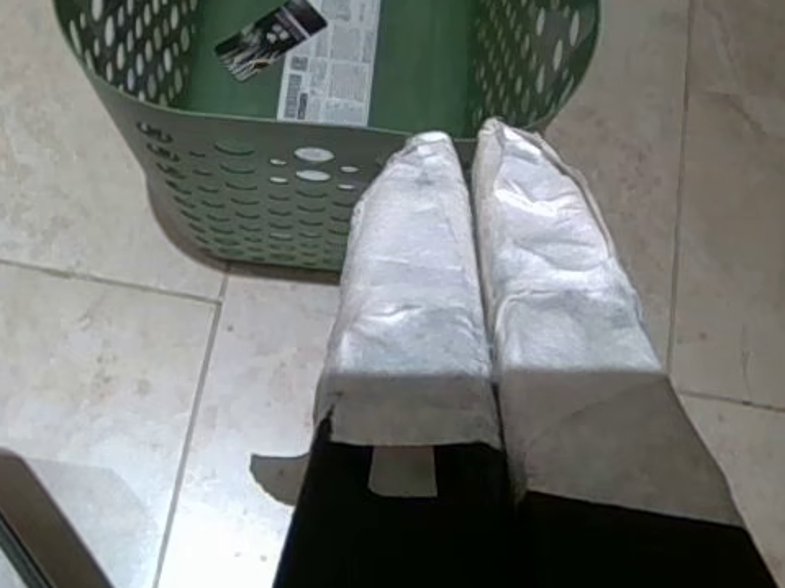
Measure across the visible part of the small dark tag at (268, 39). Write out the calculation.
Real span: about 9.4 cm
Opposite edges: (224, 67), (317, 8)
Span in the image = sqrt((317 - 224)^2 + (67 - 8)^2) = 110 px
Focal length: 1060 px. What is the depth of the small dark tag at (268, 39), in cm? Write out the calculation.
Depth = focal length * real span / span in the image = 1060 * 9.4 / 110 = 90.6 cm
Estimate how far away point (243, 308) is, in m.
0.789
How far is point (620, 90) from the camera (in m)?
0.890
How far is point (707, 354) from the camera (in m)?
0.807
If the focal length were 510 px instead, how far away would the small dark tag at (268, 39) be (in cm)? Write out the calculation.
Depth = focal length * real span / span in the image = 510 * 9.4 / 110 = 43.6 cm
